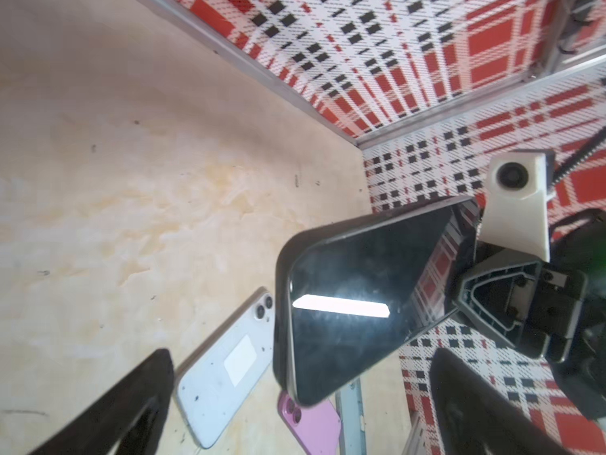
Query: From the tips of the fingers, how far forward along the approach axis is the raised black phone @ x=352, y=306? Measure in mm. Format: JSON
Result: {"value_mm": 31}
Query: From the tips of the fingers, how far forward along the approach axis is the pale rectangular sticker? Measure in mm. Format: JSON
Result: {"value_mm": 134}
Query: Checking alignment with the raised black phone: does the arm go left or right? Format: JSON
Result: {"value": "right"}
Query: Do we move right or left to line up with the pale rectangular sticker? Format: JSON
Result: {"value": "left"}
